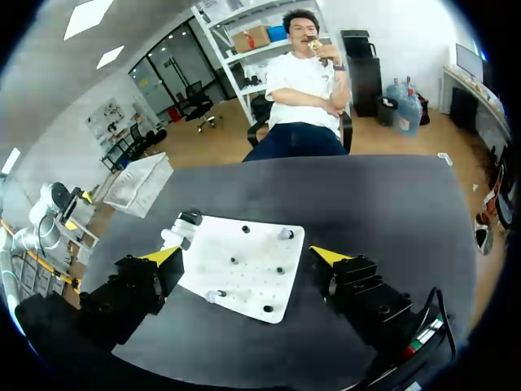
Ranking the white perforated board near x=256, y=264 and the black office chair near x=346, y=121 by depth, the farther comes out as the black office chair.
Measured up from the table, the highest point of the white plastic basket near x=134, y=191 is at 8.2 cm.
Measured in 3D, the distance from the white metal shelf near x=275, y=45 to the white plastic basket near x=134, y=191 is 163.1 cm.
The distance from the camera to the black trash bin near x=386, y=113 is 126.6 cm.
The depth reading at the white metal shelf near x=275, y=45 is 116.4 cm.
